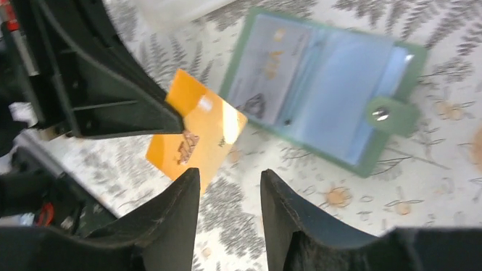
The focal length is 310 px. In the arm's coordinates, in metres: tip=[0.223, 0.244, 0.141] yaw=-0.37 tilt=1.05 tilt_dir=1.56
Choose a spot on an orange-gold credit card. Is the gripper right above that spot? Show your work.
Orange-gold credit card: pixel (197, 148)
Going straight down, the gripper lands at: (316, 169)
Gap right in the picture ≈ -0.050 m
Gap up in the picture ≈ 0.016 m
Picture right, in the arm's axes = (cos(yaw), sin(yaw)) = (cos(-0.37), sin(-0.37)) = (0.932, -0.362)
Picture up, in the arm's axes = (-sin(yaw), cos(yaw)) = (0.362, 0.932)
Move = gap right * picture right + gap up * picture up = -0.050 * (0.932, -0.362) + 0.016 * (0.362, 0.932) = (-0.041, 0.033) m
Goal = tip + move = (0.223, 0.244) + (-0.041, 0.033) = (0.182, 0.277) m
Length of the move = sqrt((-0.041)^2 + 0.033^2) = 0.053 m
Lined up (within 0.02 m)? 0.053 >= 0.02, so no
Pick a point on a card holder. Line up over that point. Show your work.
Card holder: pixel (321, 80)
Going straight down, the gripper lands at: (316, 169)
Gap right in the picture ≈ 0.010 m
Gap up in the picture ≈ 0.073 m
Picture right, in the arm's axes = (cos(yaw), sin(yaw)) = (cos(-0.37), sin(-0.37)) = (0.932, -0.362)
Picture up, in the arm's axes = (-sin(yaw), cos(yaw)) = (0.362, 0.932)
Move = gap right * picture right + gap up * picture up = 0.010 * (0.932, -0.362) + 0.073 * (0.362, 0.932) = (0.036, 0.064) m
Goal = tip + move = (0.223, 0.244) + (0.036, 0.064) = (0.259, 0.308) m
Length of the move = sqrt(0.036^2 + 0.064^2) = 0.073 m
Lined up already (within 0.02 m)? 0.073 >= 0.02, so no
